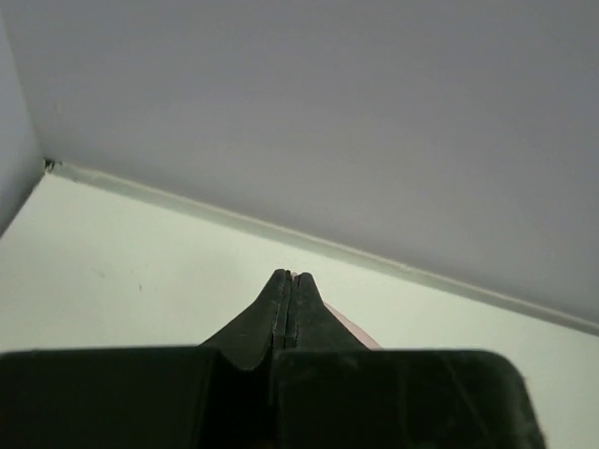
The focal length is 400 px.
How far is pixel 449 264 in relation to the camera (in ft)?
2.280

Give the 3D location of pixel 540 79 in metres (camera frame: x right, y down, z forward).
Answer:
(0.254, -0.152, 0.410)

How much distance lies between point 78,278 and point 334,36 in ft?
1.401

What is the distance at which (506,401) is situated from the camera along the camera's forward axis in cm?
3.1

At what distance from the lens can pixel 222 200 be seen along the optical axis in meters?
0.637

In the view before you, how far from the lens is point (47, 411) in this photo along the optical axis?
0.031 metres

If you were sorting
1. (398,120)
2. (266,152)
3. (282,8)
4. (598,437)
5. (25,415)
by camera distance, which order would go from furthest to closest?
1. (598,437)
2. (266,152)
3. (398,120)
4. (282,8)
5. (25,415)

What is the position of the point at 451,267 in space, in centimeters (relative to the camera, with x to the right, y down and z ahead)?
(27.4, 7.8, 70.3)

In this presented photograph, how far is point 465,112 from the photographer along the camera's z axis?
0.453 meters

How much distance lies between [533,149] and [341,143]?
0.778 feet

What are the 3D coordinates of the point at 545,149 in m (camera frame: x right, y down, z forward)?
(0.303, -0.093, 0.477)

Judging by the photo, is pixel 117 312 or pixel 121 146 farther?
pixel 121 146

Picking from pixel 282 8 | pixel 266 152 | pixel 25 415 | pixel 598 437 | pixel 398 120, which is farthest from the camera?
pixel 598 437

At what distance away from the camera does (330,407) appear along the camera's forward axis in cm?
3.1

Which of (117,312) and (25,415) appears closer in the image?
(25,415)

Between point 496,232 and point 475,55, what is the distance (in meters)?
0.310

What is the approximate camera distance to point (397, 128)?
484 mm

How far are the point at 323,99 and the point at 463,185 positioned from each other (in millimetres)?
233

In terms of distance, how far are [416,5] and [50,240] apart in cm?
51.9

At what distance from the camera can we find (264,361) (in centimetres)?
6.9

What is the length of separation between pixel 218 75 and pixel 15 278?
13.74 inches

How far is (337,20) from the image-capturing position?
0.392m
